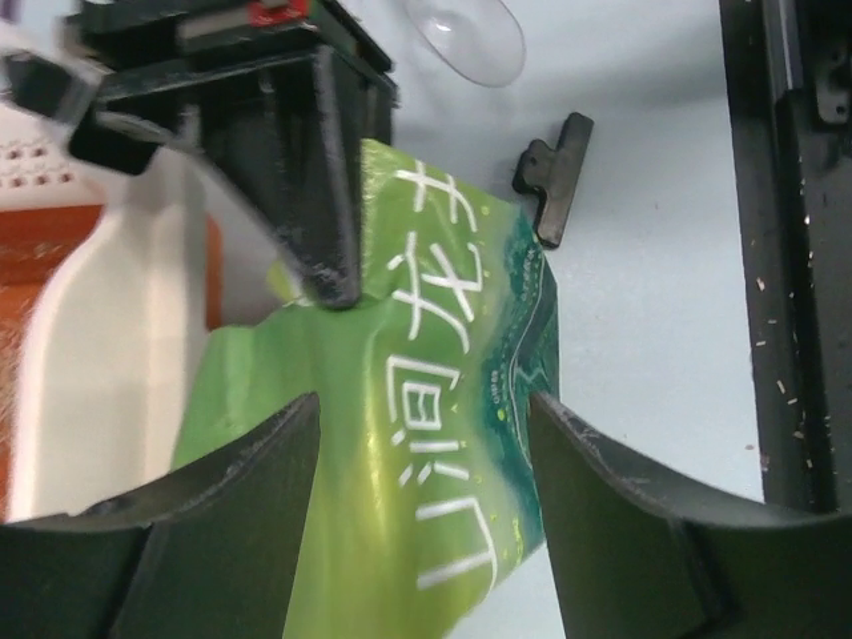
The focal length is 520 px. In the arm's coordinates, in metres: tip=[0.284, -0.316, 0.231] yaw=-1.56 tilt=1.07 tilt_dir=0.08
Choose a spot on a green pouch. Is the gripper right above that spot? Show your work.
Green pouch: at (424, 373)
Spot straight below the gripper: (439, 391)
Error right in the image: about -0.005 m
Error up in the image: about 0.006 m
Image right, in the arm's axes = (cos(yaw), sin(yaw)) = (cos(-1.56), sin(-1.56)) = (0.011, -1.000)
Image up, in the arm's axes = (-sin(yaw), cos(yaw)) = (1.000, 0.011)
Move = error right * image right + error up * image up = -0.005 * (0.011, -1.000) + 0.006 * (1.000, 0.011) = (0.006, 0.005) m
Target = tip + move = (0.284, -0.316) + (0.006, 0.005) = (0.290, -0.311) m
Distance to move = sqrt(0.006^2 + 0.005^2) = 0.008 m
Lined up (within 0.02 m)? 0.008 < 0.02, so yes
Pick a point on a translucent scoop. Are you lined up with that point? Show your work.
Translucent scoop: at (477, 36)
Spot straight below the gripper: (439, 391)
Error right in the image: about 0.012 m
Error up in the image: about 0.282 m
Image right, in the arm's axes = (cos(yaw), sin(yaw)) = (cos(-1.56), sin(-1.56)) = (0.011, -1.000)
Image up, in the arm's axes = (-sin(yaw), cos(yaw)) = (1.000, 0.011)
Move = error right * image right + error up * image up = 0.012 * (0.011, -1.000) + 0.282 * (1.000, 0.011) = (0.282, -0.009) m
Target = tip + move = (0.284, -0.316) + (0.282, -0.009) = (0.566, -0.325) m
Distance to move = sqrt(0.282^2 + (-0.009)^2) = 0.282 m
Lined up (within 0.02 m)? 0.282 >= 0.02, so no
